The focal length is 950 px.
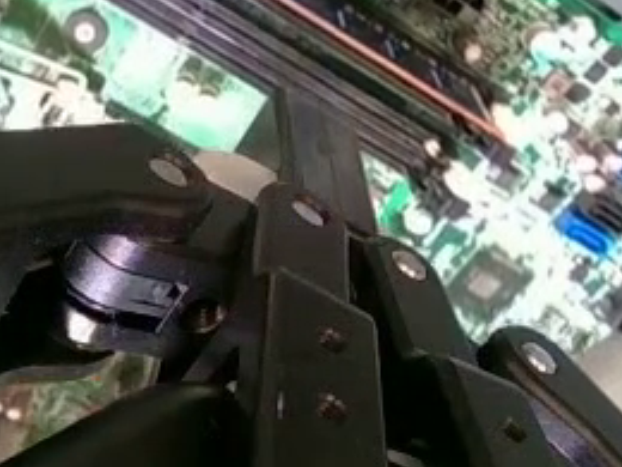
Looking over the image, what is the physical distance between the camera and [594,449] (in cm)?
10.9

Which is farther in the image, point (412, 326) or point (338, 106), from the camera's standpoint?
point (338, 106)

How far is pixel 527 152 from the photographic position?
0.926 ft

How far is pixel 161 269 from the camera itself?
0.351 ft

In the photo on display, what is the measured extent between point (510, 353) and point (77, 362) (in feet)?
0.171

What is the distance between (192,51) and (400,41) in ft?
0.187

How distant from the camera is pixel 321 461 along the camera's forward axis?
7.6cm

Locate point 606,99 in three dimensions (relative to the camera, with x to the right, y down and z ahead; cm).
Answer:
(8.4, -3.9, 27.4)

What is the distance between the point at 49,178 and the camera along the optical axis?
97 mm

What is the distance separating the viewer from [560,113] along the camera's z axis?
269 mm

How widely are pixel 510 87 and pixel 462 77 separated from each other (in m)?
0.019

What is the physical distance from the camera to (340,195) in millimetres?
137

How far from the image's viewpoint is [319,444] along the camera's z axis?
0.256 feet

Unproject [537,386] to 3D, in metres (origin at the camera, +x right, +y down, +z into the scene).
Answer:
(0.027, 0.018, 0.116)

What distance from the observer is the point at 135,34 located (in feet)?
0.838

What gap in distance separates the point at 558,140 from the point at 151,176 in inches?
7.68

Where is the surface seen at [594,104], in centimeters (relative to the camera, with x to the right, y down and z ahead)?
(8.1, -3.7, 27.5)

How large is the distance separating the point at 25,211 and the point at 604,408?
0.238 feet

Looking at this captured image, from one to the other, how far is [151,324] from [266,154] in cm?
4.2

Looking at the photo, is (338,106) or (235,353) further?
(338,106)
